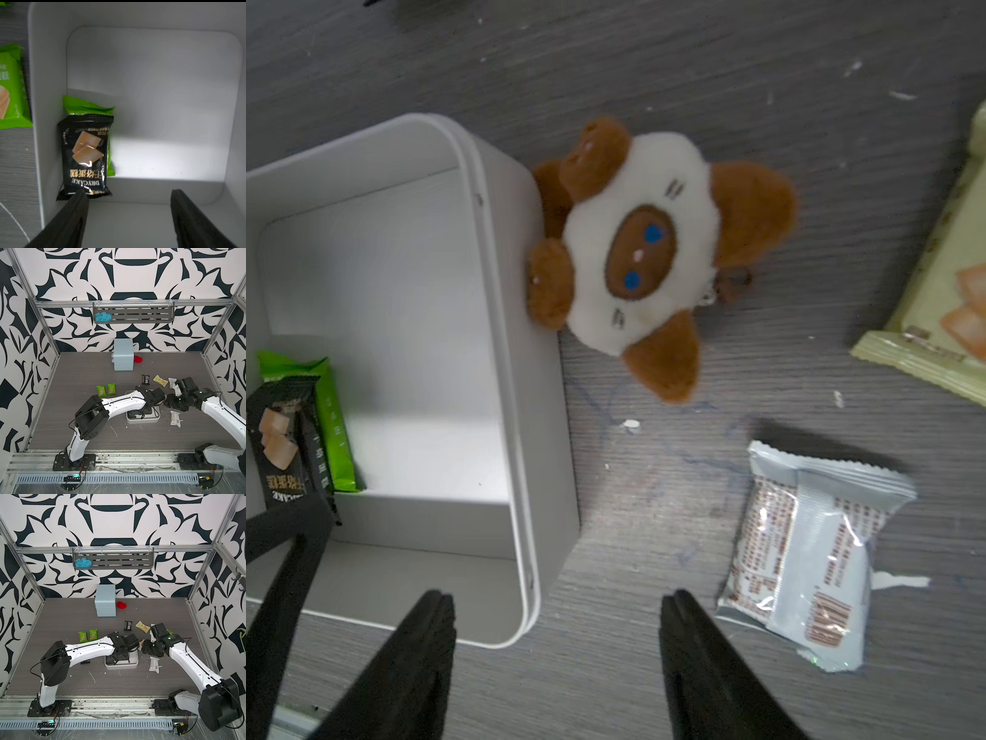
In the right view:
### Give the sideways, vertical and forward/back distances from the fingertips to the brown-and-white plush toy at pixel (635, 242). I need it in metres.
The move is 0.021 metres to the right, 0.061 metres up and 0.081 metres forward.

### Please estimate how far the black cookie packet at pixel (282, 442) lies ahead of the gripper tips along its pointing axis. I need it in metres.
Close to 0.117 metres.

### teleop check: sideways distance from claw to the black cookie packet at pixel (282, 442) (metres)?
For the black cookie packet at pixel (282, 442): 0.153 metres to the left.

